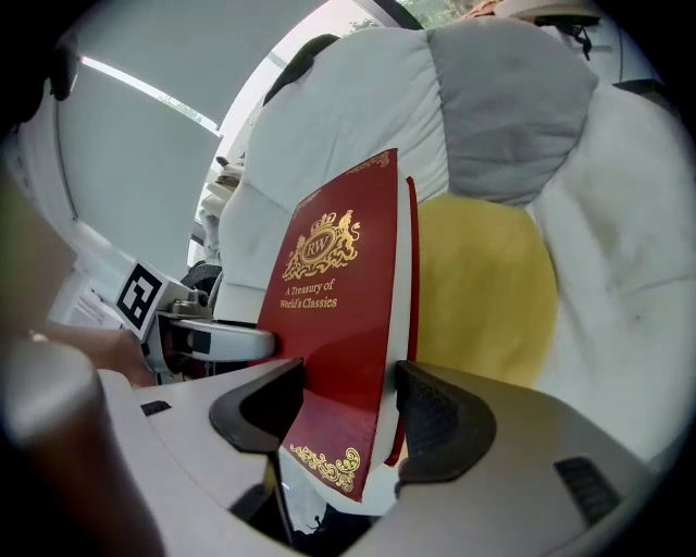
1. How far is the book from where the picture was taken? Give it in inches. Format: JSON
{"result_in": 4.1}
2. Is there a cushion in view? Format: JSON
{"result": true}
3. So how far away from us is the spot at column 327, row 339 in this picture? Give it in inches. Format: JSON
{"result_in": 3.9}
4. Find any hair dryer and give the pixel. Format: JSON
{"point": null}
5. what's the real distance the spot at column 365, row 231 to the spot at column 355, row 359
Give it in inches. Format: JSON
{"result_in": 3.2}
